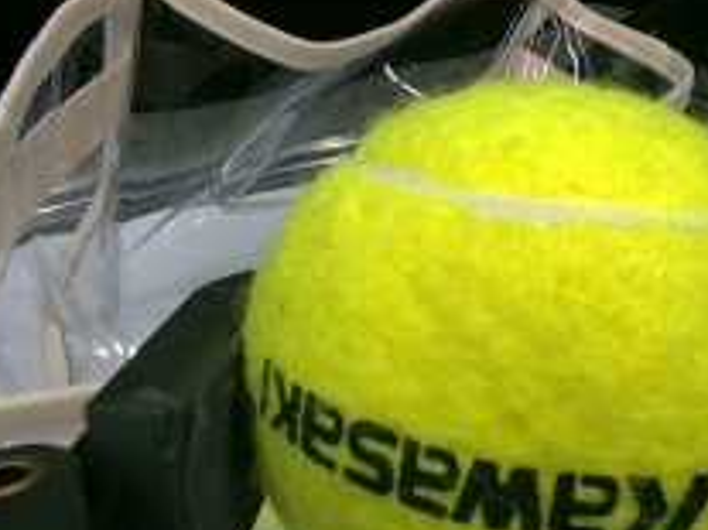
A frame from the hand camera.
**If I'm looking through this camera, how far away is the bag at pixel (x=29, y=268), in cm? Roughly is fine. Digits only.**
42

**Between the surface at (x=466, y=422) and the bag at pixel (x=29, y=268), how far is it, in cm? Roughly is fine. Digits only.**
40

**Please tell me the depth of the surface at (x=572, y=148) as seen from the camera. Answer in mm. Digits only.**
68

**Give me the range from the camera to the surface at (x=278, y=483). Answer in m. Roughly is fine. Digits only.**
0.08

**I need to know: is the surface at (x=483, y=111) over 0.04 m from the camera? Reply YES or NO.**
YES

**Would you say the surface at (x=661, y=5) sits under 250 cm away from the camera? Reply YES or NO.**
YES

